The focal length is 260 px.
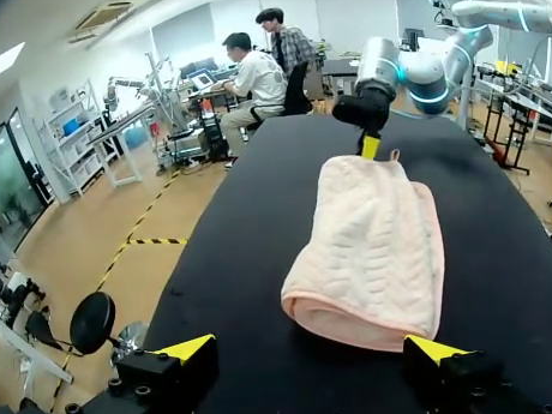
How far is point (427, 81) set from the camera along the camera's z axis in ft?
1.449

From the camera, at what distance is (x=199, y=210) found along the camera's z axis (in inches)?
77.57

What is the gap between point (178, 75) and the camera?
9.413 feet

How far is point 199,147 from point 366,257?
8.477 ft

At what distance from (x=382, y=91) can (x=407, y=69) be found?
100 millimetres

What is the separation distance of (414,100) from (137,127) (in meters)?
4.704

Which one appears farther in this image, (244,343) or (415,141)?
(415,141)

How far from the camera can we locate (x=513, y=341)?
173 millimetres

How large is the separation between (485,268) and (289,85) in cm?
194.7

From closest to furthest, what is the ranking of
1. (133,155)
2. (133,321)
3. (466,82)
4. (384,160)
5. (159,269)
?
(384,160) < (133,321) < (159,269) < (466,82) < (133,155)

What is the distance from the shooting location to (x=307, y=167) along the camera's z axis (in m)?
0.573

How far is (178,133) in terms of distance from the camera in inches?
105.57

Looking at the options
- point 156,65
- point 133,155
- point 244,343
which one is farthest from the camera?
point 133,155

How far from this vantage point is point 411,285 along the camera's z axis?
24.8 centimetres

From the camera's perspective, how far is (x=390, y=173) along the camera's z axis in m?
0.426

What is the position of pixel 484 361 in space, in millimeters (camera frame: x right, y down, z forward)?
(64, 46, 48)

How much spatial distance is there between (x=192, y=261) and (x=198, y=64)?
18.696 feet

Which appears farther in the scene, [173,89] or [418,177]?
[173,89]

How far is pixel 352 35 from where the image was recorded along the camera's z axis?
345.7 cm

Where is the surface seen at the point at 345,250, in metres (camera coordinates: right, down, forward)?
(0.076, 0.047, 0.271)

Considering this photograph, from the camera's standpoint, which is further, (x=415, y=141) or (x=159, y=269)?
(x=159, y=269)

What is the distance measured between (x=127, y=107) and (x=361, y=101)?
3.807m

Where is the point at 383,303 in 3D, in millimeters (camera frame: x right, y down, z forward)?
(111, 98, 232)
